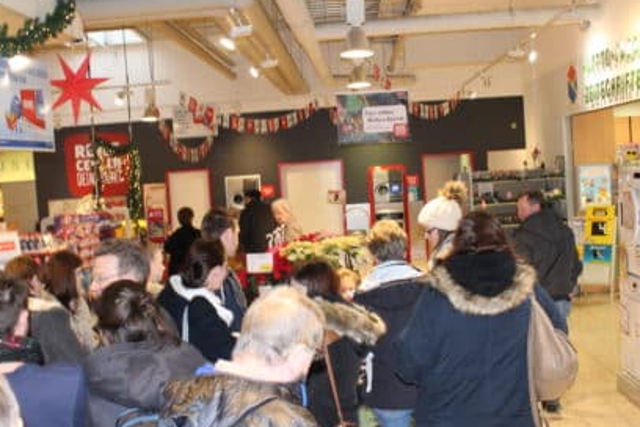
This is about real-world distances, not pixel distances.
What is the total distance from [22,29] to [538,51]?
1098 cm

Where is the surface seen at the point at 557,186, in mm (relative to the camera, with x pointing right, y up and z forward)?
(3913, 451, 13189)

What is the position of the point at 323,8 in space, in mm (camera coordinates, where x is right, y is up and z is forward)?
(65, 3383, 13305)

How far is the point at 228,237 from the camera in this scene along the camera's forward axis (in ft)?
17.8

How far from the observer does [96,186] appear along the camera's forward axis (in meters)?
8.78

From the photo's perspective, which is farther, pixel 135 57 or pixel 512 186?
pixel 135 57

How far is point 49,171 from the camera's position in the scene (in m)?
18.2

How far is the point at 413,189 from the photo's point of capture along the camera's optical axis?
1697 centimetres

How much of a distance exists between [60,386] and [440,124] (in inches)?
605

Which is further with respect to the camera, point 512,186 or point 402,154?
point 402,154

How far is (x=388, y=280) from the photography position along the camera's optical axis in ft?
12.7

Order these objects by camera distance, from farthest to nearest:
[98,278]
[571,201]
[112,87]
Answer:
1. [112,87]
2. [571,201]
3. [98,278]

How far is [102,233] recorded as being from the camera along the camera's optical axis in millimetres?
7842

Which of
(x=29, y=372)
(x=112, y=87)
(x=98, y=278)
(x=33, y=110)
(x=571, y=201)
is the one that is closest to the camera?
(x=29, y=372)

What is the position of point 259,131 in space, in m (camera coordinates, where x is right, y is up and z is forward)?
(-1.26, 1.72, 16.80)

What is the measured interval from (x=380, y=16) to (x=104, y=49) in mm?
7849

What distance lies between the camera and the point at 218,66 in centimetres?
1570

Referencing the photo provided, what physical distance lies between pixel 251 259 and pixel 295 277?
2.90 metres

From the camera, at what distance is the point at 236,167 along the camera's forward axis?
17697 millimetres

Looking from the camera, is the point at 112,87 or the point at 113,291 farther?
the point at 112,87

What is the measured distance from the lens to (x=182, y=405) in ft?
6.63

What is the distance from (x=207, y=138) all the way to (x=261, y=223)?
9.16 m

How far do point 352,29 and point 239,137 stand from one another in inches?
352
